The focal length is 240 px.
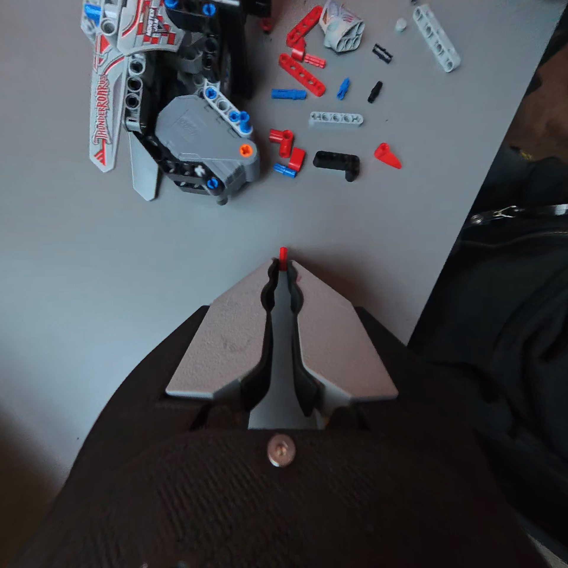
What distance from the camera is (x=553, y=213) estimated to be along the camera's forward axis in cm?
18.2

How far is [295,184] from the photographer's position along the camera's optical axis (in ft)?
0.540

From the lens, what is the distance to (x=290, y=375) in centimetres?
15.2

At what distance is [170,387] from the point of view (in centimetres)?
6.6

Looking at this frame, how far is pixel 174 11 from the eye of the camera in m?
0.102

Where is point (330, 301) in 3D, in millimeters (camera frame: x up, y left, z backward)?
(-7, -19, -98)

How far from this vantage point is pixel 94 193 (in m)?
0.146

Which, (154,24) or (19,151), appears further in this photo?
(19,151)

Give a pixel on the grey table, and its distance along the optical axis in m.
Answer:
(92, 276), 0.141 m

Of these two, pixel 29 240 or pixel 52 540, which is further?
pixel 29 240

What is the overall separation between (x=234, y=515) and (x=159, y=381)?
39 mm

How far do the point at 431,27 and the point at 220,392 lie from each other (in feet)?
0.943

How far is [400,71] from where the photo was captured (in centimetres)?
18.4

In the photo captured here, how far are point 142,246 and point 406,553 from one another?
0.545 ft

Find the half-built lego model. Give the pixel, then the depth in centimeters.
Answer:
(196, 135), 11.9 centimeters

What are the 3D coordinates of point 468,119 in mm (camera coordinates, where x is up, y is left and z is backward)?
(131, -146, -189)

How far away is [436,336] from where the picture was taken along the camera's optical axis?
0.631ft

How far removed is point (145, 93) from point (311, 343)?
0.135m

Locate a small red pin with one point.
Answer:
[283,256]
